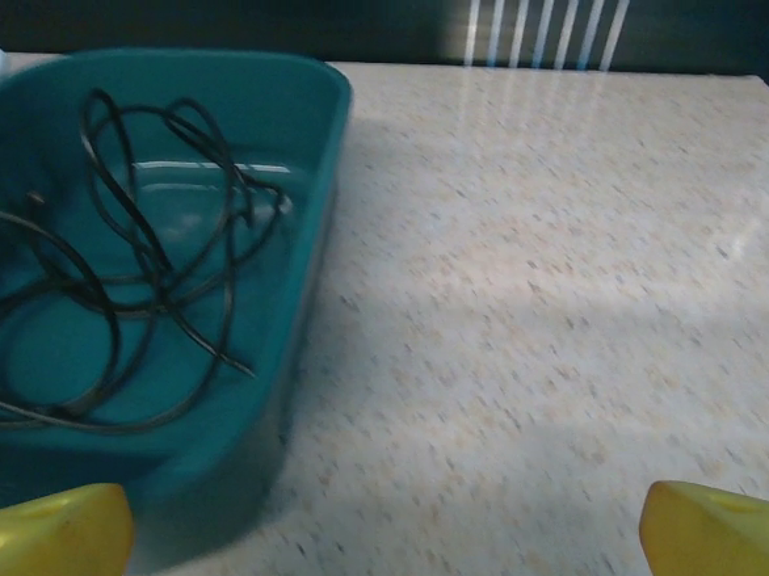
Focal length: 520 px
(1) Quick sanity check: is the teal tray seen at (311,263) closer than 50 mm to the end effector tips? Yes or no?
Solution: no
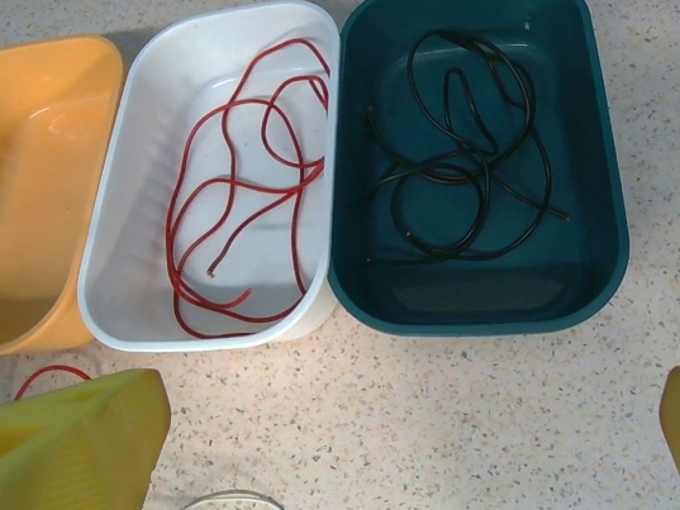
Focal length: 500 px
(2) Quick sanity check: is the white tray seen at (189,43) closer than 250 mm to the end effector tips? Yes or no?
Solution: no
